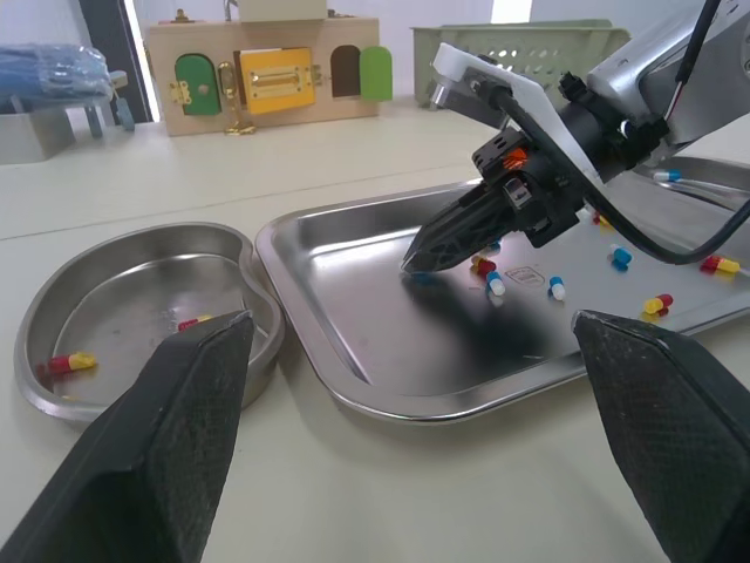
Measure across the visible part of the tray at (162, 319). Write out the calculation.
Actual size ≈ 12.3 cm
Edges: (17, 335), (278, 308)
Size in pixels = √((278 − 17)² + (335 − 308)²) = 262 px
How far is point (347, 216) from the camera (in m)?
0.321
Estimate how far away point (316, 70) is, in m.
0.656
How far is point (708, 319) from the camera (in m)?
0.209
